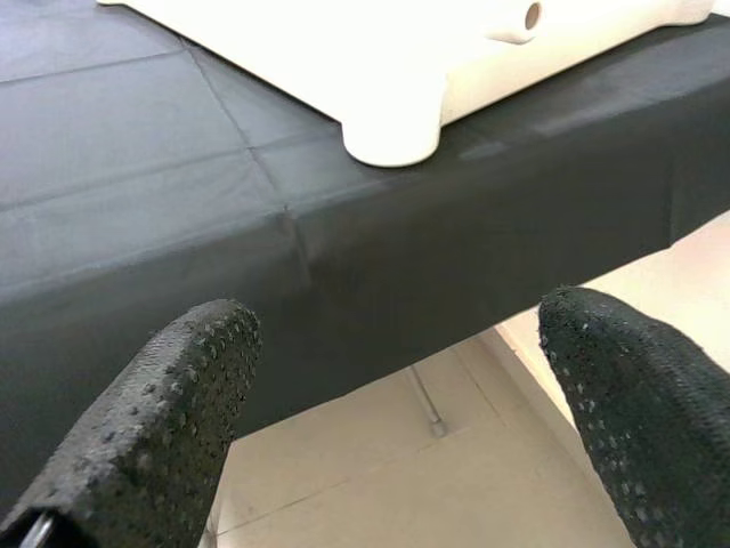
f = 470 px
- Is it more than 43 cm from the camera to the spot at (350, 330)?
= nope
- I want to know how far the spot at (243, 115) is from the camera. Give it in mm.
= 283
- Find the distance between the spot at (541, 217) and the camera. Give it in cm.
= 25.4
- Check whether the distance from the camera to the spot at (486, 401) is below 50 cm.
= nope
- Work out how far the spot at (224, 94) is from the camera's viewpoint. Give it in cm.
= 30.8
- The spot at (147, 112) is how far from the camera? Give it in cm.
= 29.3
